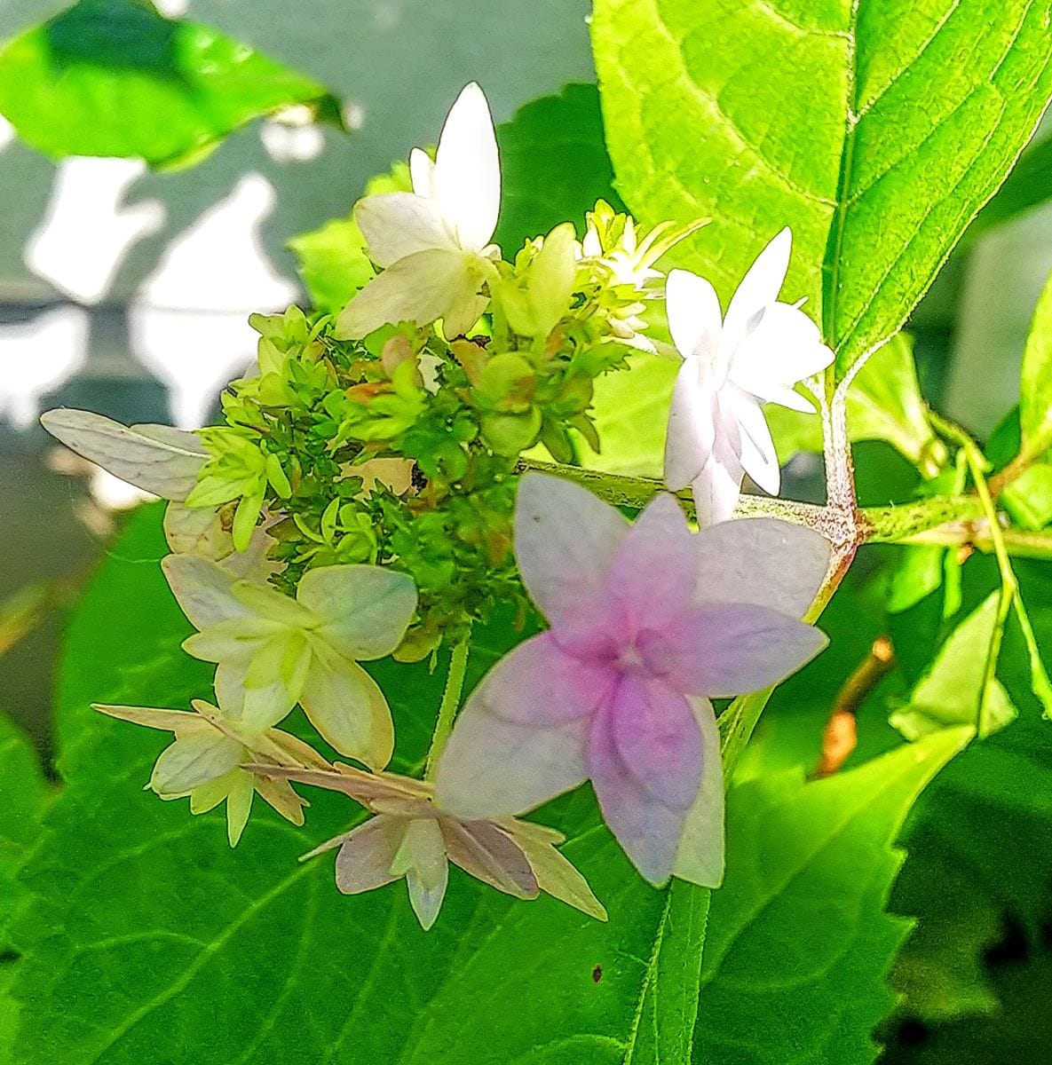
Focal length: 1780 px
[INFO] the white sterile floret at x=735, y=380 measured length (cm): 2.9
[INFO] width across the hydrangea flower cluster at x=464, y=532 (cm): 7.3
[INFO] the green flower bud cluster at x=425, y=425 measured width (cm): 3.4
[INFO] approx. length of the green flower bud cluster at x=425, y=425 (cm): 4.8
